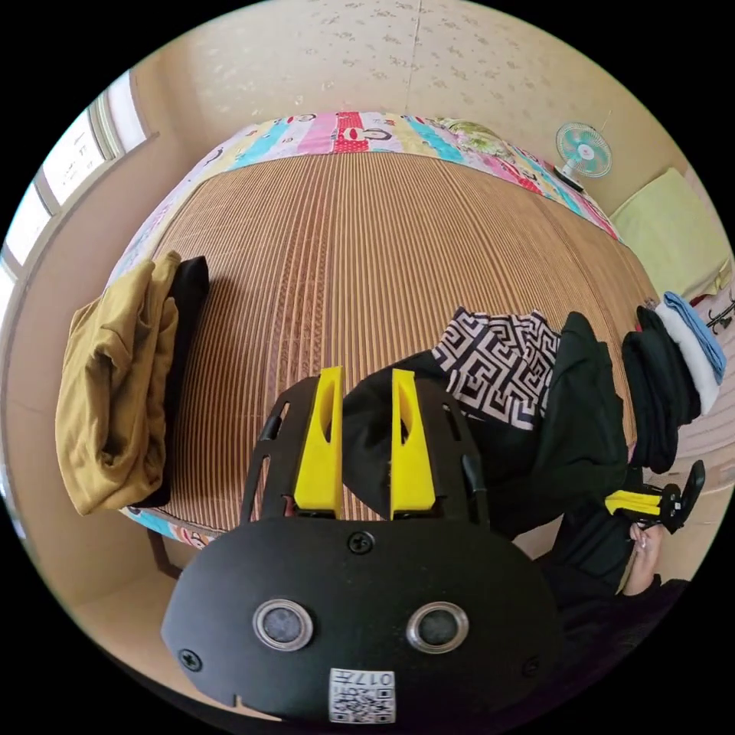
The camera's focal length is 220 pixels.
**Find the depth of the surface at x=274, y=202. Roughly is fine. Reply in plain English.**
Depth: 38 cm.

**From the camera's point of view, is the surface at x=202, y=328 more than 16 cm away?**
Yes.

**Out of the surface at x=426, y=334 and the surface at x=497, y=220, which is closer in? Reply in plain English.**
That would be the surface at x=426, y=334.

